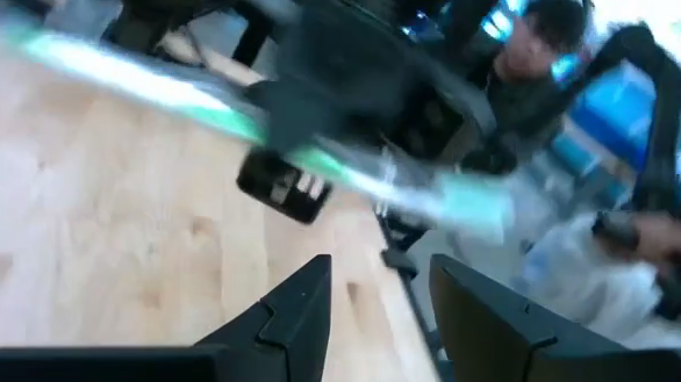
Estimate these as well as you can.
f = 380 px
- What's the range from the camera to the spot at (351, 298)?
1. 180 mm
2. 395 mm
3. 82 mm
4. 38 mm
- 2
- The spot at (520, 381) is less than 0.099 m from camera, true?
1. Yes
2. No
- 1
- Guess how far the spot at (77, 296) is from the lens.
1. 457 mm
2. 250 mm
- 2
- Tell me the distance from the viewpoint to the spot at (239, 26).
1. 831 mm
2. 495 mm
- 1
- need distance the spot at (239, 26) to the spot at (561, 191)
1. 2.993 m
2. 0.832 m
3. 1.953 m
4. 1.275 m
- 1
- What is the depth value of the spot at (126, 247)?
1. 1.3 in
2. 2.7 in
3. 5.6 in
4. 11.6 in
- 4
